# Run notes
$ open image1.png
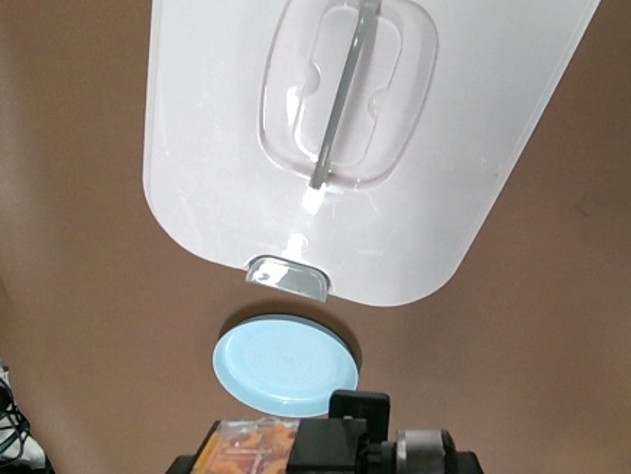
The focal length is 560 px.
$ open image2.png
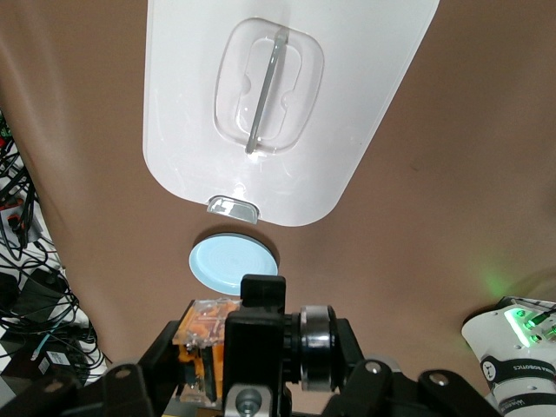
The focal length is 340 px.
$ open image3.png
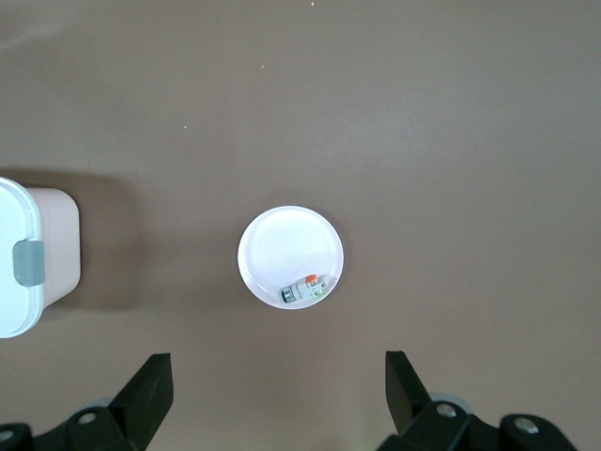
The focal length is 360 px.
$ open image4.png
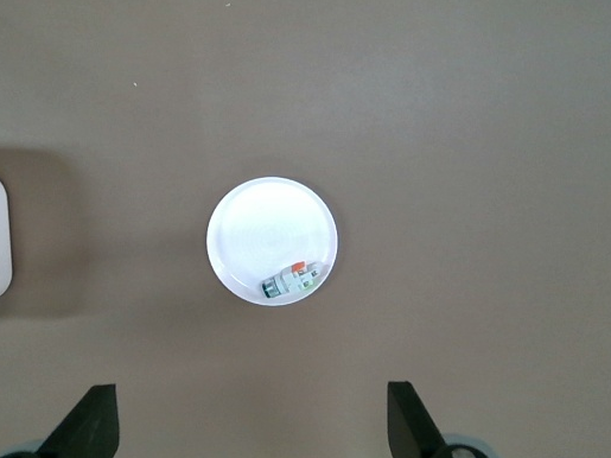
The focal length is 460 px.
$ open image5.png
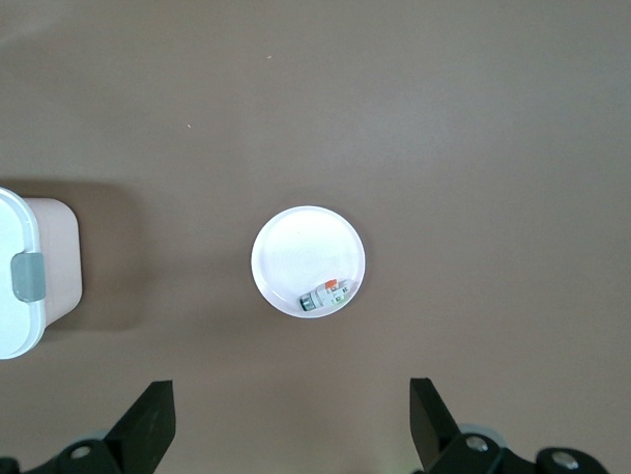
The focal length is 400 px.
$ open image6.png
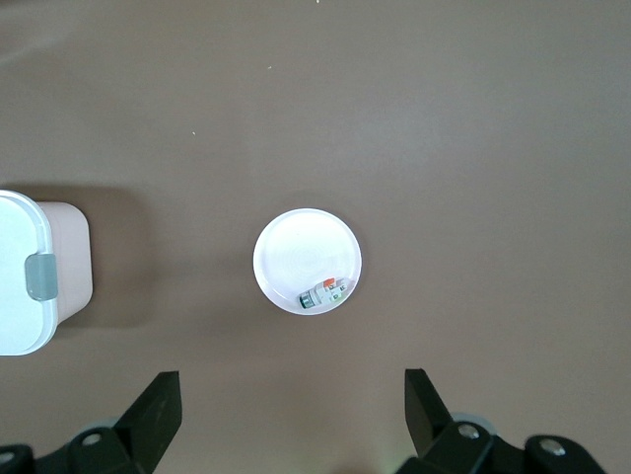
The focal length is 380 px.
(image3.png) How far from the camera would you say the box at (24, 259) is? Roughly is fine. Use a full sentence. Along the camera's viewing axis, the box at (24, 259) is 505 mm out.
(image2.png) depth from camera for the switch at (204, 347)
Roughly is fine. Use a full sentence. The camera sees the switch at (204, 347) at a depth of 127 mm.
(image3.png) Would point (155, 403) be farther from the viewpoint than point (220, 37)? no
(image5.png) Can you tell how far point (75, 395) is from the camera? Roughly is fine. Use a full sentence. Seen from the camera, point (75, 395) lies at a depth of 717 mm.
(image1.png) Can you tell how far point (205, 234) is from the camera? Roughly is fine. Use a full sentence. The range from the camera to point (205, 234) is 419 mm.
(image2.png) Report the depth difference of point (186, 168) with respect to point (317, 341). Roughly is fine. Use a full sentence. Point (186, 168) is farther from the camera than point (317, 341) by 256 mm.
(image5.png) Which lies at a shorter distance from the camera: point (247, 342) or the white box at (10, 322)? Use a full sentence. In the depth comparison of point (247, 342) and the white box at (10, 322), the closer one is the white box at (10, 322).
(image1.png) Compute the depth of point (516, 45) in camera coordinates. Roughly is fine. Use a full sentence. Point (516, 45) sits 314 mm from the camera.
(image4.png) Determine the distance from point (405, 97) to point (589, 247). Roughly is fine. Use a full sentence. distance from point (405, 97) to point (589, 247) is roughly 342 mm
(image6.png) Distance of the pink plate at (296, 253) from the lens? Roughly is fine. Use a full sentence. The distance from the camera to the pink plate at (296, 253) is 666 mm.
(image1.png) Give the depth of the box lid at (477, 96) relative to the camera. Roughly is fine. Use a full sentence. The box lid at (477, 96) appears at a camera distance of 334 mm.
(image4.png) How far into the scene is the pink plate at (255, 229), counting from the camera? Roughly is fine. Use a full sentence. The pink plate at (255, 229) lies at roughly 659 mm from the camera.
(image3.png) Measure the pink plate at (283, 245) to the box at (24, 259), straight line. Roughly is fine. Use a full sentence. A straight line from the pink plate at (283, 245) to the box at (24, 259) would be 384 mm long.
